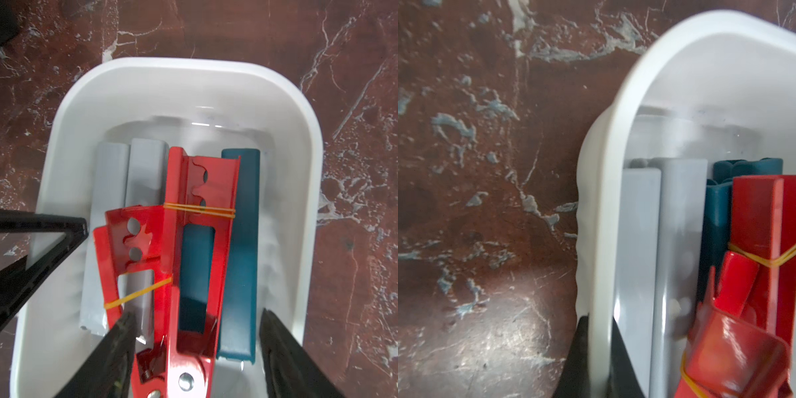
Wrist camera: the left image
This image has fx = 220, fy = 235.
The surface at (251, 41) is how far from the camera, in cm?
About 19.5 cm.
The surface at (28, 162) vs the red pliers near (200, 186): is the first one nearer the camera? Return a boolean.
False
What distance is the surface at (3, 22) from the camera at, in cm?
About 21.5 cm.
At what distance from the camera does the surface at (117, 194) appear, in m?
About 0.166 m.
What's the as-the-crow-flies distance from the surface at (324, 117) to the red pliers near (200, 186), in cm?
About 12.3 cm.
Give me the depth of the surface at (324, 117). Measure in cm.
About 18.4 cm.
